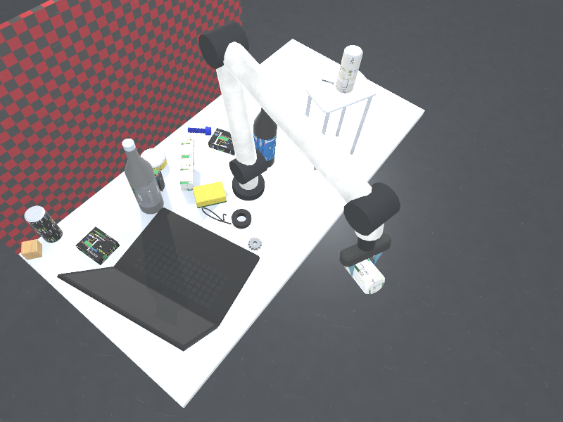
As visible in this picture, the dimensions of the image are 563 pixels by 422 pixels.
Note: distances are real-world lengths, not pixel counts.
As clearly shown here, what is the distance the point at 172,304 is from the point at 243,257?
0.249 meters

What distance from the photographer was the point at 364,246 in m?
0.934

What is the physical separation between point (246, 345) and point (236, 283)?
0.740m

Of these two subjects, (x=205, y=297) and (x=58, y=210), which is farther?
(x=58, y=210)

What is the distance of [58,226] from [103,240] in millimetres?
141

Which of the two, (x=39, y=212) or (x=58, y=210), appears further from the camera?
(x=58, y=210)

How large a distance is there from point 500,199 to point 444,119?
0.644m

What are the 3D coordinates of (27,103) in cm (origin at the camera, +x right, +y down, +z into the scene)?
(-80.6, -34.0, 127.7)

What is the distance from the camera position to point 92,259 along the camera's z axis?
1.194 m

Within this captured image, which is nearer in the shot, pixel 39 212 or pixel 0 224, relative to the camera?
pixel 39 212

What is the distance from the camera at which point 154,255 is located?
120.0 centimetres

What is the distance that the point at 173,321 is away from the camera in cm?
100.1

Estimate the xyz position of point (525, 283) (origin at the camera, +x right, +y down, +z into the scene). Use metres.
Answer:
(1.244, 0.368, 2.055)

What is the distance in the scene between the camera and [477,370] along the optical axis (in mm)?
1815

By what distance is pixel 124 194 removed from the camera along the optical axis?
131.8 centimetres

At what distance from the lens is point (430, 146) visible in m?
2.493

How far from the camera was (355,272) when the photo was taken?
1.008 m
